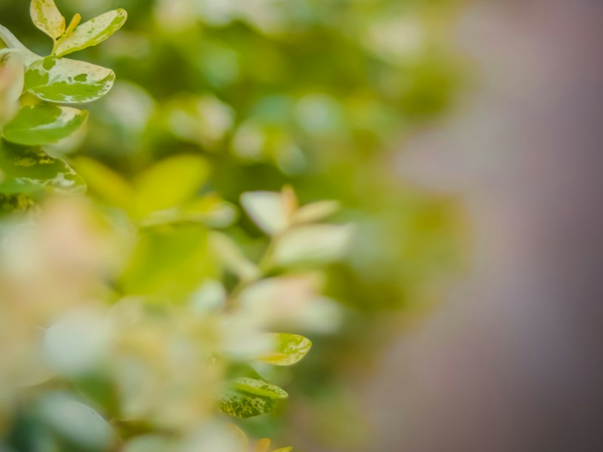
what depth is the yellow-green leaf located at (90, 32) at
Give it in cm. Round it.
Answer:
roughly 31 cm
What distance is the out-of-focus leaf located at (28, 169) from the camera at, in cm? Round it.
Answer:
roughly 31 cm
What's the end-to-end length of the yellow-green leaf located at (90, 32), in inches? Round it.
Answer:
roughly 1 in
